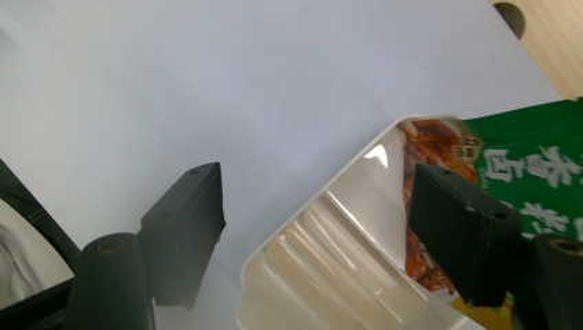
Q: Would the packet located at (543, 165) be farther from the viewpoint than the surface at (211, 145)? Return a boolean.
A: false
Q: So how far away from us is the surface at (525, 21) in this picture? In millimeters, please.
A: That's 323 millimeters.
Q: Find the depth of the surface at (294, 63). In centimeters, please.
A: Its depth is about 30.7 centimeters.
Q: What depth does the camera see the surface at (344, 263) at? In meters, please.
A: 0.310 meters or so.
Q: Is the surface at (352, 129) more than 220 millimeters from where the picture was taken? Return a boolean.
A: true
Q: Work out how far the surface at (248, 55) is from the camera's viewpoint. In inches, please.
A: Somewhere near 12.1 inches.
